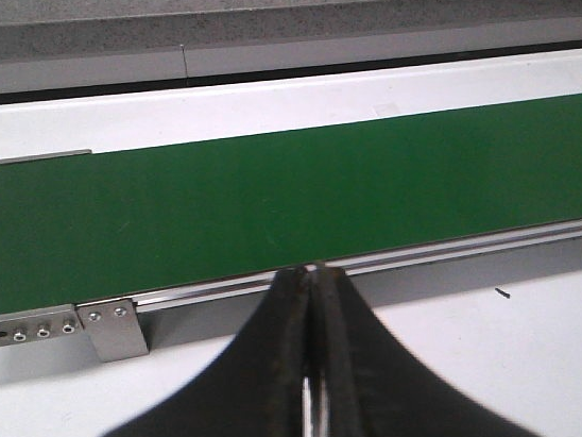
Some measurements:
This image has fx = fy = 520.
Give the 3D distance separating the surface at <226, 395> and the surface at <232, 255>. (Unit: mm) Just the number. 303
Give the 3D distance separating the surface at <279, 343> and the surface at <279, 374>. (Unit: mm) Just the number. 9
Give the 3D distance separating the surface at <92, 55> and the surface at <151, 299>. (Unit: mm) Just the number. 356
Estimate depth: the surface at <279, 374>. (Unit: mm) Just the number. 73
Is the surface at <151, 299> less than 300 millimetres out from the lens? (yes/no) No
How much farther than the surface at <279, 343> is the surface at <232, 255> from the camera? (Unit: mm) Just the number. 288
